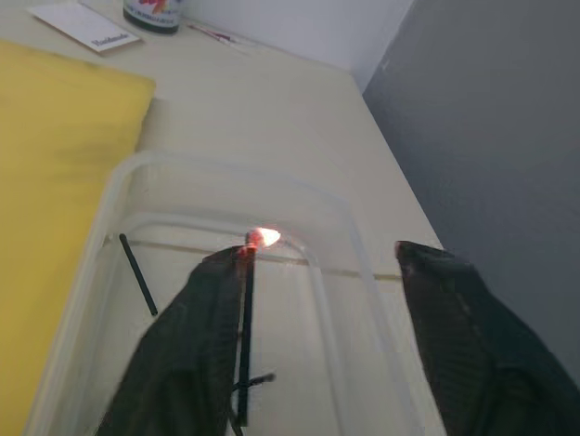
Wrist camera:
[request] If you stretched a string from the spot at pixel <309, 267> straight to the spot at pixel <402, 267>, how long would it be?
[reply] About 5.8 inches, straight-line.
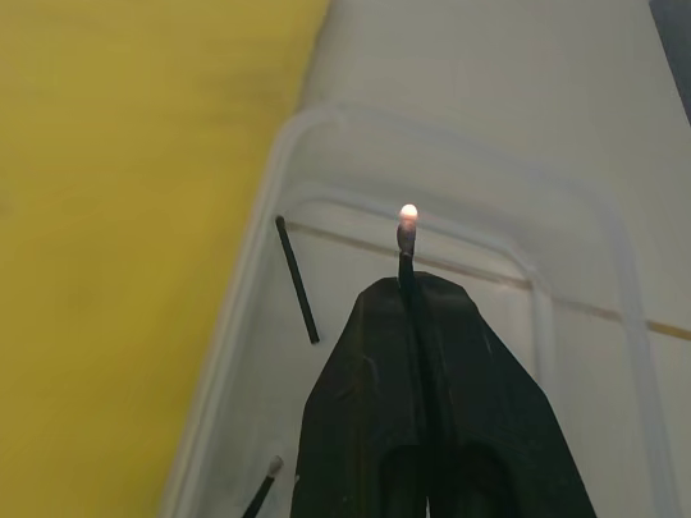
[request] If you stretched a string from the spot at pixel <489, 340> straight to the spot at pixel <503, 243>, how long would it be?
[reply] About 6.3 inches, straight-line.
